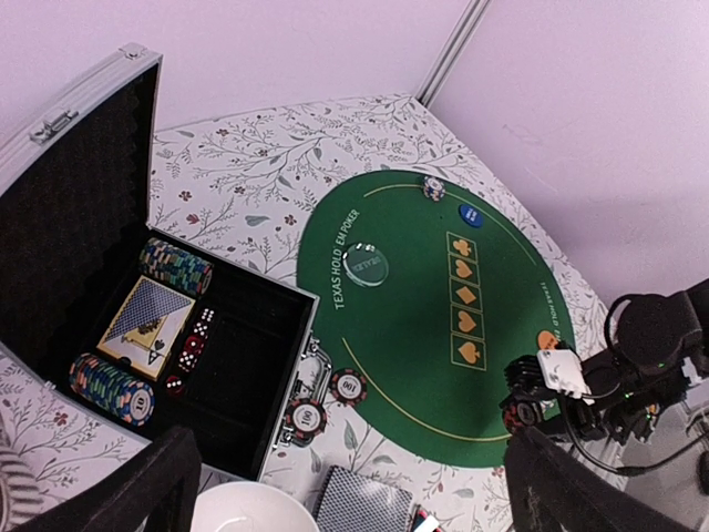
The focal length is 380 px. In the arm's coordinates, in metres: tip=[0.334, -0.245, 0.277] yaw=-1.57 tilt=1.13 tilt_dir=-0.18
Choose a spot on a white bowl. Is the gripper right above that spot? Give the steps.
White bowl: at (235, 507)
Going straight down, the gripper lands at: (254, 482)
Gap right in the image ≈ -0.011 m
Gap up in the image ≈ -0.023 m
Image right, in the arm's axes = (cos(yaw), sin(yaw)) = (cos(-1.57), sin(-1.57)) = (0.001, -1.000)
Image up, in the arm's axes = (-sin(yaw), cos(yaw)) = (1.000, 0.001)
Move = gap right * image right + gap up * image up = -0.011 * (0.001, -1.000) + (-0.023) * (1.000, 0.001) = (-0.023, 0.011) m
Target = tip + move = (0.334, -0.245) + (-0.023, 0.011) = (0.311, -0.234) m
Distance to move = sqrt((-0.023)^2 + 0.011^2) = 0.025 m
Lined up (within 0.02 m)? 0.025 >= 0.02, so no
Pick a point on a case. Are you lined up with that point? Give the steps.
Case: at (74, 165)
Going straight down, the gripper lands at: (254, 482)
Gap right in the image ≈ -0.164 m
Gap up in the image ≈ 0.151 m
Image right, in the arm's axes = (cos(yaw), sin(yaw)) = (cos(-1.57), sin(-1.57)) = (0.001, -1.000)
Image up, in the arm's axes = (-sin(yaw), cos(yaw)) = (1.000, 0.001)
Move = gap right * image right + gap up * image up = -0.164 * (0.001, -1.000) + 0.151 * (1.000, 0.001) = (0.151, 0.164) m
Target = tip + move = (0.334, -0.245) + (0.151, 0.164) = (0.485, -0.081) m
Distance to move = sqrt(0.151^2 + 0.164^2) = 0.223 m
Lined up (within 0.02 m)? 0.223 >= 0.02, so no
